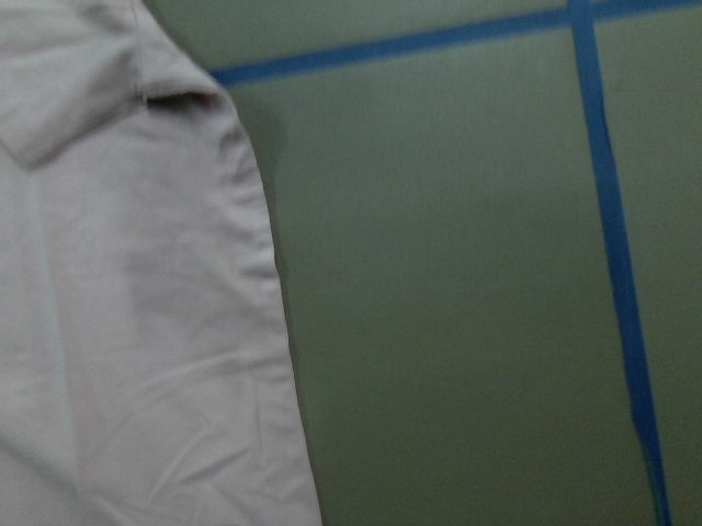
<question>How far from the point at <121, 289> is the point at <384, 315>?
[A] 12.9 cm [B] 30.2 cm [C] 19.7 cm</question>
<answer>[A]</answer>
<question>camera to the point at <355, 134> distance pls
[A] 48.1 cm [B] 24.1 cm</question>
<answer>[B]</answer>
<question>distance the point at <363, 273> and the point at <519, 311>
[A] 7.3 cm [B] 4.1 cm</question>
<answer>[A]</answer>
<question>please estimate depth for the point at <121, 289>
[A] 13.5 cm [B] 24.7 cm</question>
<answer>[B]</answer>
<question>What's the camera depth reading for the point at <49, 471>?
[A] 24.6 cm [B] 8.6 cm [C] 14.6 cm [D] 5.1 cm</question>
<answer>[A]</answer>
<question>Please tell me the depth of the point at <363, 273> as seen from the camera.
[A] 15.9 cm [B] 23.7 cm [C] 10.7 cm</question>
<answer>[B]</answer>
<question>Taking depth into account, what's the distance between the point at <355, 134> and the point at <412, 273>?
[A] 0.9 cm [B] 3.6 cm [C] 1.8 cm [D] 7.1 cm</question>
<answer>[D]</answer>
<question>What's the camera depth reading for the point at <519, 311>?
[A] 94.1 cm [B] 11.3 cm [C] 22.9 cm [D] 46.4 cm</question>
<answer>[C]</answer>
